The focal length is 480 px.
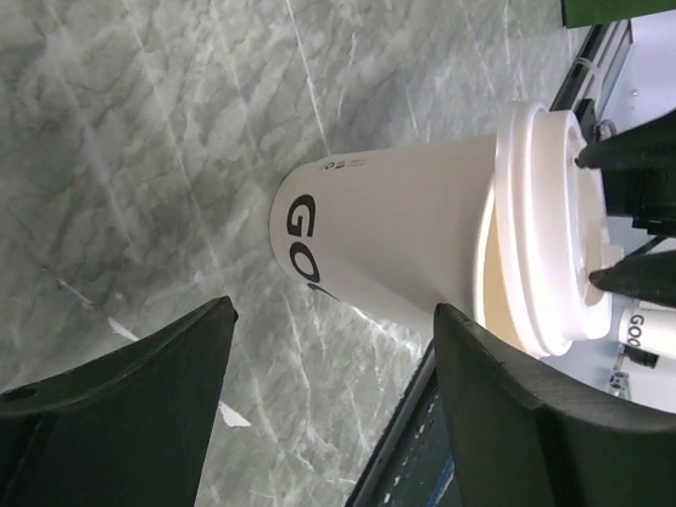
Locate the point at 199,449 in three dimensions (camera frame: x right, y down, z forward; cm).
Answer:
(-3.5, 5.0, 12.1)

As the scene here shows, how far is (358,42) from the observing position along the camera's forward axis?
24.4 centimetres

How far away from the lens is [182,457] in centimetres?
10.9

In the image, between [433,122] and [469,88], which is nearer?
[433,122]

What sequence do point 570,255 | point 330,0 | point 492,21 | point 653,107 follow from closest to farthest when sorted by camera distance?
point 570,255
point 330,0
point 492,21
point 653,107

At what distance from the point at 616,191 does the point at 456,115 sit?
0.209 metres

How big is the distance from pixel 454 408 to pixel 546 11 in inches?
16.30

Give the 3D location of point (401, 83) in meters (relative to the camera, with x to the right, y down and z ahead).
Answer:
(0.037, -0.098, 0.274)

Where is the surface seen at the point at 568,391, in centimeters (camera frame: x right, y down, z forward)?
(3.9, 2.3, 7.9)

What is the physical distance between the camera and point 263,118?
207 mm

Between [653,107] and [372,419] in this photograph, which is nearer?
[372,419]

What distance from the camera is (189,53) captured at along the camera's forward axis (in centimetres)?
17.9

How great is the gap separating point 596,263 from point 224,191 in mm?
145

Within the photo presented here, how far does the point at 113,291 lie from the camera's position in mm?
169

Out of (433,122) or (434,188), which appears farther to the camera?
(433,122)

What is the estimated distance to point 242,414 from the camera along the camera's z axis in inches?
8.58

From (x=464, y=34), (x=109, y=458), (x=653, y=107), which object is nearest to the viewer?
(x=109, y=458)

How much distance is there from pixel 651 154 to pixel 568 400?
97 millimetres

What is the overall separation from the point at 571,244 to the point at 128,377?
11.3cm

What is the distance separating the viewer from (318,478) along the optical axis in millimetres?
262

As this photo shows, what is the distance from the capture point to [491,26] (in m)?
0.343

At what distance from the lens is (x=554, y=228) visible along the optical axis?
0.129 m
